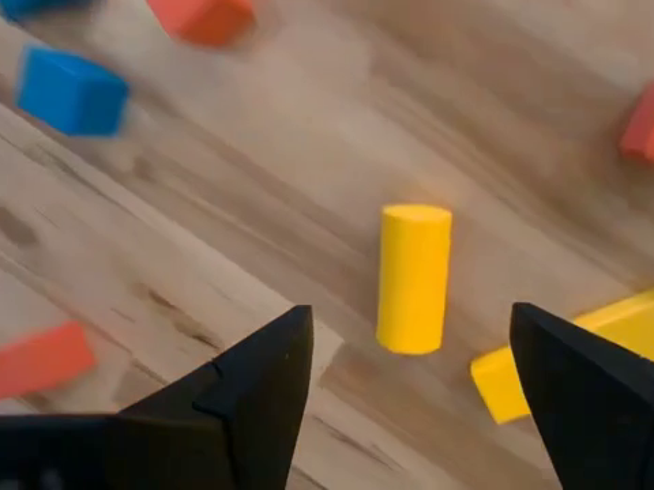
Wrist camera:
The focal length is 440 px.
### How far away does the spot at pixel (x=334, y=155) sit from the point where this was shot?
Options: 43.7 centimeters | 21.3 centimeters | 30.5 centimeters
21.3 centimeters

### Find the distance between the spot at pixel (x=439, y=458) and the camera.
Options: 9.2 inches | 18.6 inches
9.2 inches

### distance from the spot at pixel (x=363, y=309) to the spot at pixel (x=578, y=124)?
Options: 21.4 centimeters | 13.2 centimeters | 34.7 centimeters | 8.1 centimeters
13.2 centimeters

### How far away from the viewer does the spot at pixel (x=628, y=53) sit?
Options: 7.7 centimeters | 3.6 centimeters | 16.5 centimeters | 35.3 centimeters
16.5 centimeters

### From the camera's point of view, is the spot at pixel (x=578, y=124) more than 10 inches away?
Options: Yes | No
No

